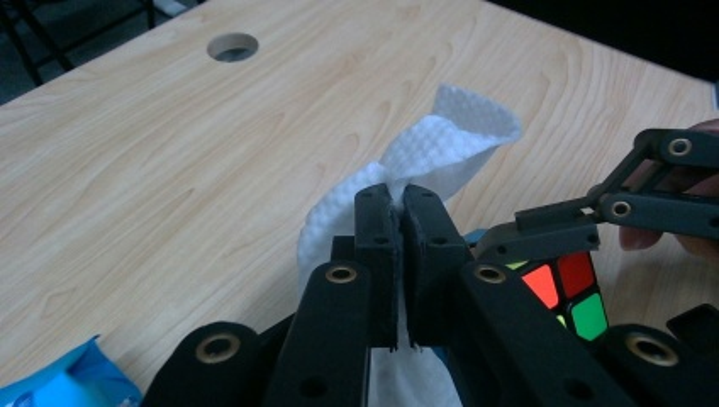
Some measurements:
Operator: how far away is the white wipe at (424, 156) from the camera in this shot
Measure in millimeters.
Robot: 129
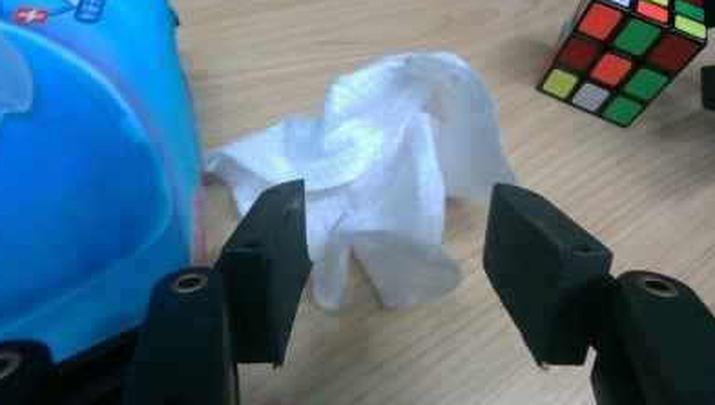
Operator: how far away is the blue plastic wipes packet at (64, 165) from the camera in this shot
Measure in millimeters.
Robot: 82
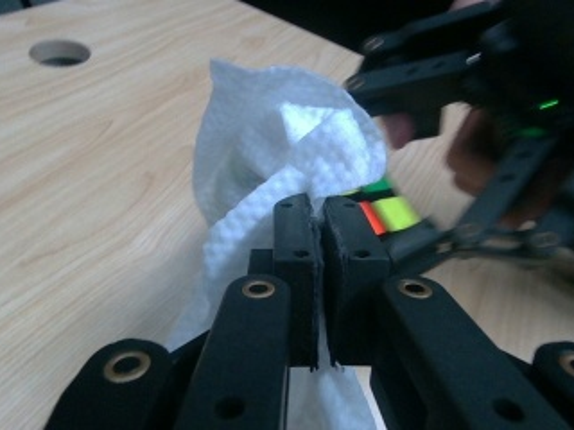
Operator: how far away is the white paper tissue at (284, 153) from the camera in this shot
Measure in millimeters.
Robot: 109
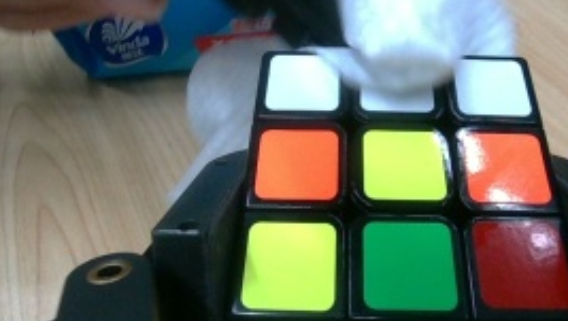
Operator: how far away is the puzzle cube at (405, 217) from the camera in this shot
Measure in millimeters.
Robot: 69
